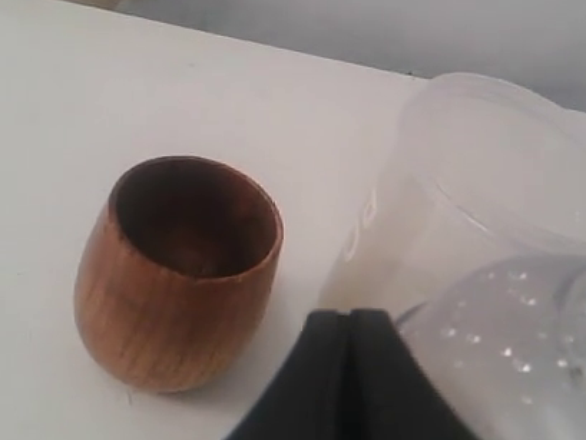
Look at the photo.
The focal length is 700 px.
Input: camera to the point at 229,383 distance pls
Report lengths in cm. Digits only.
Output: 31.5
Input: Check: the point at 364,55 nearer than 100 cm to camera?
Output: Yes.
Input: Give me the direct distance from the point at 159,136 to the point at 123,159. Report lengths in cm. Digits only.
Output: 3.2
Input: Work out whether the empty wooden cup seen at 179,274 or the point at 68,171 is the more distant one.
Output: point at 68,171
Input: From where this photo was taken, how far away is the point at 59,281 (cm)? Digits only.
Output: 32.3
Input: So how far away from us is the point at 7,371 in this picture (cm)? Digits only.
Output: 28.6
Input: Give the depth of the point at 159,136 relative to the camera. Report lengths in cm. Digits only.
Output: 41.7
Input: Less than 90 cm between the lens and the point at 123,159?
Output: Yes.
